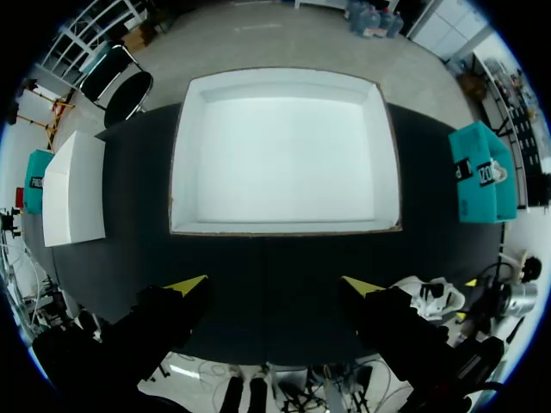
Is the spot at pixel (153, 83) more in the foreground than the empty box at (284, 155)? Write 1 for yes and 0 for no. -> 0
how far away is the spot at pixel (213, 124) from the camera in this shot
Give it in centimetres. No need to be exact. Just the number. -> 35
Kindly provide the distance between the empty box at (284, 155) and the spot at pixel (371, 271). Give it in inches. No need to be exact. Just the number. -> 12
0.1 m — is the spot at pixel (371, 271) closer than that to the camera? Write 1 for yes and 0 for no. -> 0
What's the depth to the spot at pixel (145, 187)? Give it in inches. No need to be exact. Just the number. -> 14
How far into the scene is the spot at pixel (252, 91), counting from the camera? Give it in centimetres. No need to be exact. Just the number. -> 33
